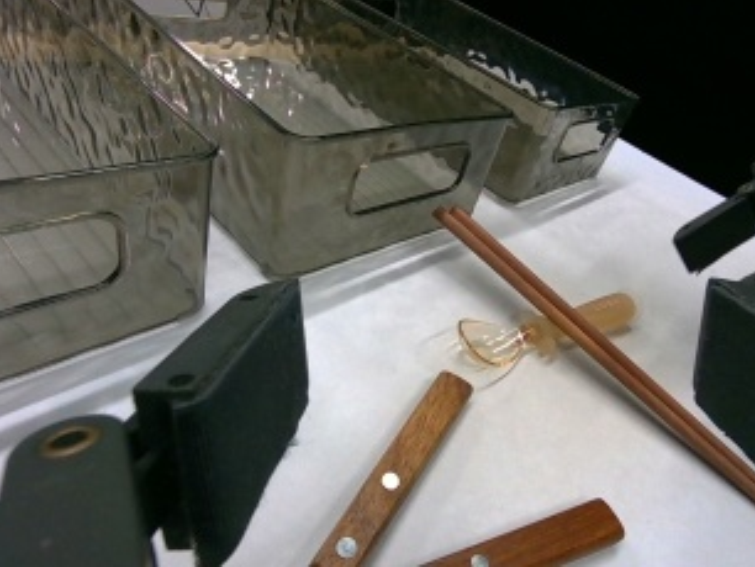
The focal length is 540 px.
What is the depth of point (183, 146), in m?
0.199
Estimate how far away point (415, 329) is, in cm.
25.7
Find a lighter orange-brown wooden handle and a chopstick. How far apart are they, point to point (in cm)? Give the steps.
Lighter orange-brown wooden handle: at (368, 518), depth ≈ 16.7 cm
Chopstick: at (699, 440), depth ≈ 24.5 cm
Difference across the image ≈ 13.9 cm
Depth difference = 24.5 − 16.7 = 7.8 cm
Distance = √(difference across the image² + depth difference²) = √(13.9² + 7.8²) = 15.9 cm
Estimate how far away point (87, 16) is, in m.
0.306
